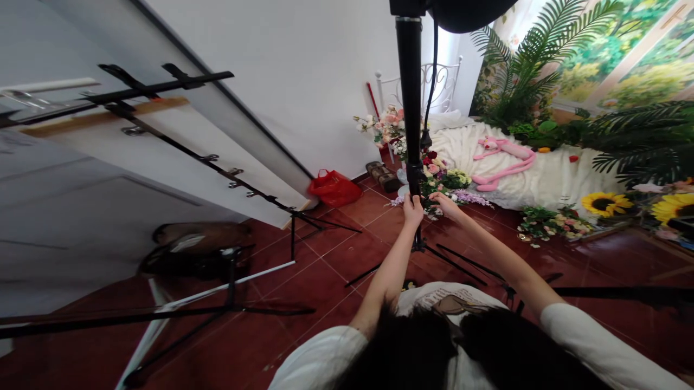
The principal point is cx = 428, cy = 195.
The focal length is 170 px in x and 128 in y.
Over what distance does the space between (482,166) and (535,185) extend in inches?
21.99

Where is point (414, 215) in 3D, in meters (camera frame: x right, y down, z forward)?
(-0.038, 0.073, 0.468)

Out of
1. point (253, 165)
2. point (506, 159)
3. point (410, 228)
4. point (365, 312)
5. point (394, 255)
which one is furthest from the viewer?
point (506, 159)

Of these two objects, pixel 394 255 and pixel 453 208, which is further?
pixel 453 208

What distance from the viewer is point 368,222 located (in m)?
1.741

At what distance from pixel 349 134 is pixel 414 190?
169.7 cm

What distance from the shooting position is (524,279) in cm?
32.5

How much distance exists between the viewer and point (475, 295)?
1.404 ft

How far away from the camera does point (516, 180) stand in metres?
1.710

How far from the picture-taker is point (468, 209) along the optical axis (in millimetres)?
2226

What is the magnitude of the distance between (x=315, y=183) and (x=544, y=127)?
2.624 m

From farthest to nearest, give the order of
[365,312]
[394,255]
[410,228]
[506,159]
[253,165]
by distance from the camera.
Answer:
[506,159]
[253,165]
[410,228]
[394,255]
[365,312]

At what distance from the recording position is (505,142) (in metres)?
1.972

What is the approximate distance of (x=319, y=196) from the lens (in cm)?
192.3

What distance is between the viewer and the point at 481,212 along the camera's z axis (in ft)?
6.750

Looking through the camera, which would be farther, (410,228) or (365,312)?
(410,228)

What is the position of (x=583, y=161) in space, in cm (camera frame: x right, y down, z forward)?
(177.5, -51.6, 198.9)

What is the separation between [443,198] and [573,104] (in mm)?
2529

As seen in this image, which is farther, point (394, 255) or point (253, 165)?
point (253, 165)

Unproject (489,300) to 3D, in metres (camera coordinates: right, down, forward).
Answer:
(0.153, 0.354, 0.440)

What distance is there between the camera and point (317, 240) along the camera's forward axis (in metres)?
1.657

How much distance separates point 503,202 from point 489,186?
13.74 inches

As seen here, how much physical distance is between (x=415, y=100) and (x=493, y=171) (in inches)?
66.37
